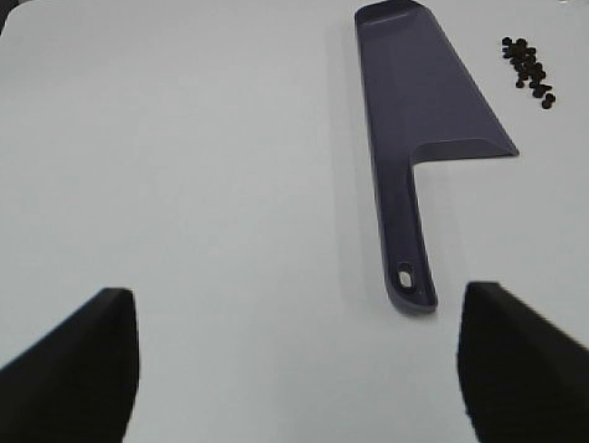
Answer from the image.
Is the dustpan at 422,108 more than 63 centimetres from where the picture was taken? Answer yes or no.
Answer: No.
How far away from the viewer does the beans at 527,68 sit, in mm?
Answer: Approx. 507 millimetres.
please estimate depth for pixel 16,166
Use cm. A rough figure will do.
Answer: Approx. 48 centimetres.
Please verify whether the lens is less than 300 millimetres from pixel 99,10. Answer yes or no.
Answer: No.
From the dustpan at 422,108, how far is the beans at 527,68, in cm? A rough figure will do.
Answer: Approx. 10 centimetres.
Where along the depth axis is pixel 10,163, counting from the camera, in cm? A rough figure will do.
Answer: Approx. 49 centimetres.
